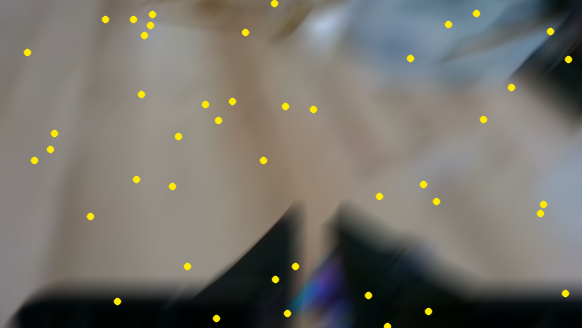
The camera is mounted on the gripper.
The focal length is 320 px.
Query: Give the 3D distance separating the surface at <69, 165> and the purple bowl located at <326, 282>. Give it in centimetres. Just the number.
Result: 17.4
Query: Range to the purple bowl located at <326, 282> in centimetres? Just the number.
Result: 17.0
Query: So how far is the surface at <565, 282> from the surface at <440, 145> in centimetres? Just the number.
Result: 13.3
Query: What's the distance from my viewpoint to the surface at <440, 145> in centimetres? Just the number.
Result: 28.9
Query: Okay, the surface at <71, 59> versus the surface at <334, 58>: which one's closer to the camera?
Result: surface at <71, 59>
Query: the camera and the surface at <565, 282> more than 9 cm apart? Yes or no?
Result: Yes
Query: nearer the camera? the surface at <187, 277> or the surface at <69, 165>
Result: surface at <187, 277>
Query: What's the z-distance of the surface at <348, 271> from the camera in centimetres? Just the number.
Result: 8.4
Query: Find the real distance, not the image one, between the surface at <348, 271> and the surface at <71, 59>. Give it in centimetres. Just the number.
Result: 29.6
